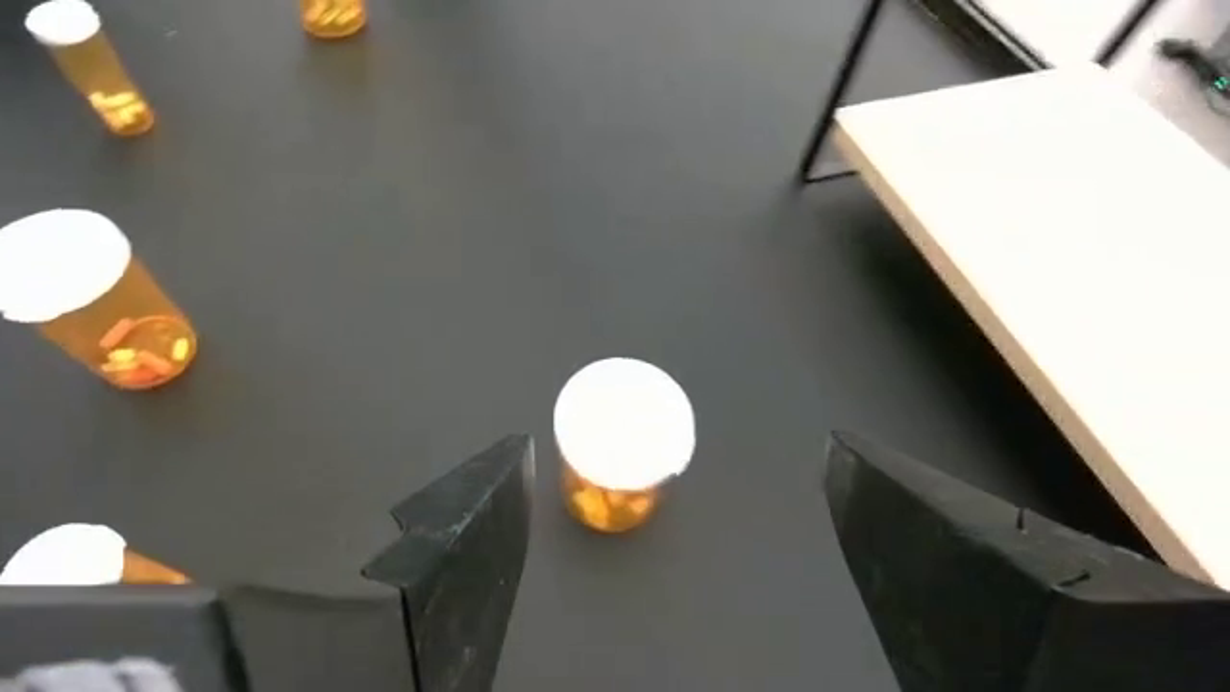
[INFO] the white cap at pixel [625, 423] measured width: 4.6 cm
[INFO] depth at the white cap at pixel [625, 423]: 20.5 cm
